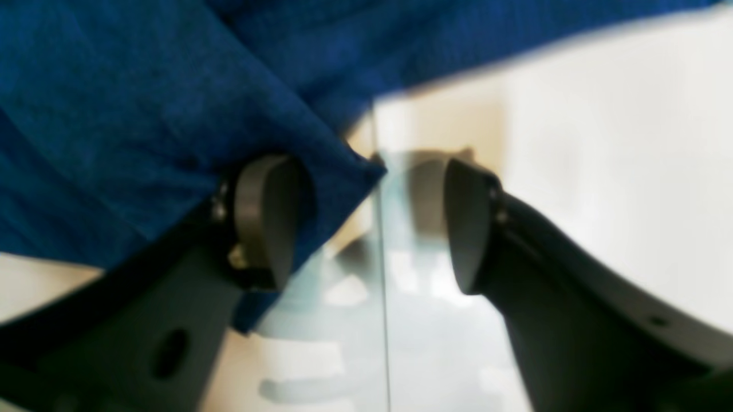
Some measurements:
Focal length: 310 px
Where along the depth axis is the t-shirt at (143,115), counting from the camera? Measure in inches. 4.3 in
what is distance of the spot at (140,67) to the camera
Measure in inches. 4.2 in
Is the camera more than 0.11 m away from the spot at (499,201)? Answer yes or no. no
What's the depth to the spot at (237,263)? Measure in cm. 8.5 cm
